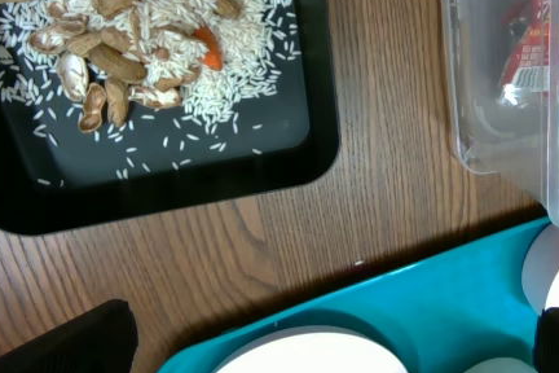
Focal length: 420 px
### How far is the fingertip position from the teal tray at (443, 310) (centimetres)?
27.7 cm

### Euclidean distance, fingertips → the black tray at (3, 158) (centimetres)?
22.7 cm

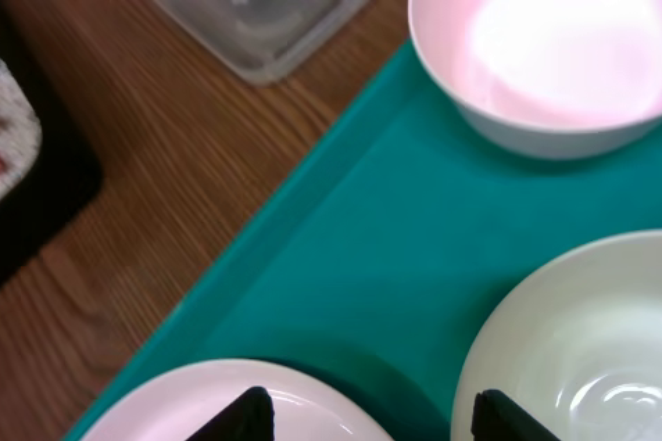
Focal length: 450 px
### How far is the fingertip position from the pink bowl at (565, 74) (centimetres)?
17.6 cm

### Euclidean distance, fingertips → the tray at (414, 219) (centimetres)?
11.8 cm

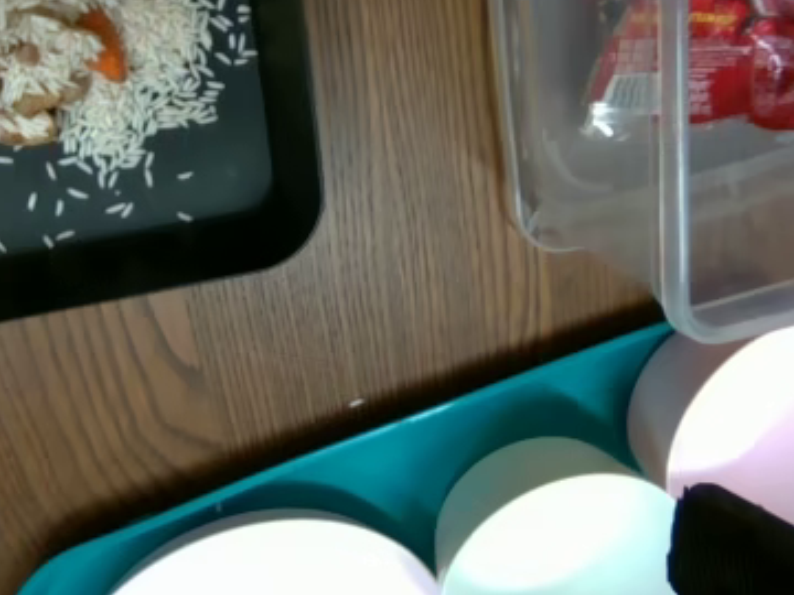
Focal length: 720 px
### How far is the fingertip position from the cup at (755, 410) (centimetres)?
36.1 cm

